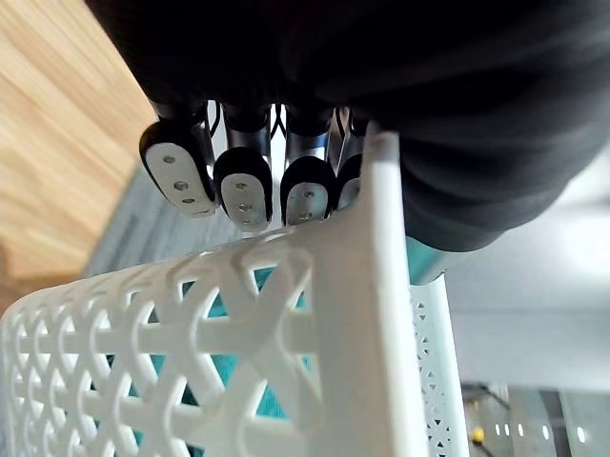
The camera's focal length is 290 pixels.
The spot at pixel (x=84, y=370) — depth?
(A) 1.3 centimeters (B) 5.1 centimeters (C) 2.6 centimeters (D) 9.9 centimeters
D
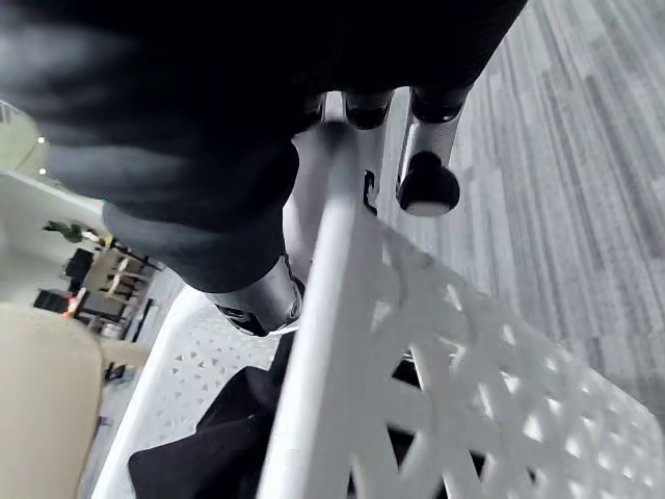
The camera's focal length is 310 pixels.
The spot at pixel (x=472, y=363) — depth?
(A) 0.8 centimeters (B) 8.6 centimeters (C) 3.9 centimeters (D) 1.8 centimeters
B
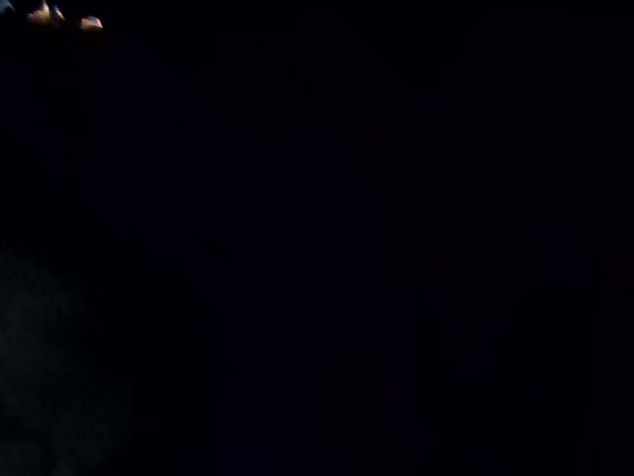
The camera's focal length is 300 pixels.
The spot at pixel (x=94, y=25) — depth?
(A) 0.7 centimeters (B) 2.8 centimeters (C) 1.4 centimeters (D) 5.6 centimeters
D
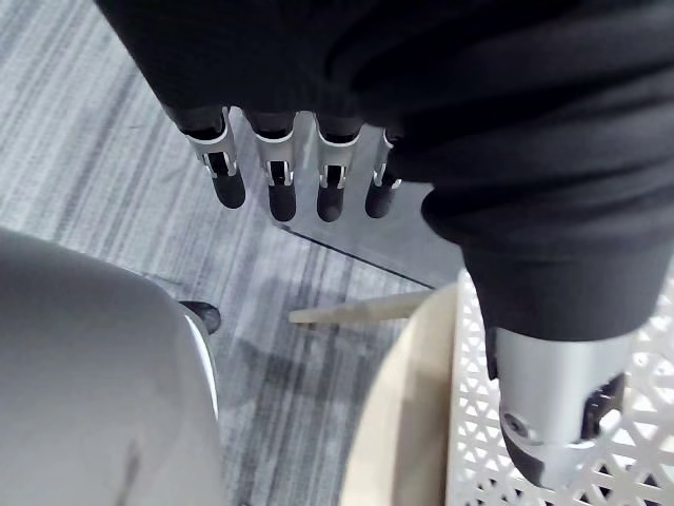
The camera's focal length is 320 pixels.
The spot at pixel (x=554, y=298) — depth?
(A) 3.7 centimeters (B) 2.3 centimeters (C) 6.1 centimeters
C
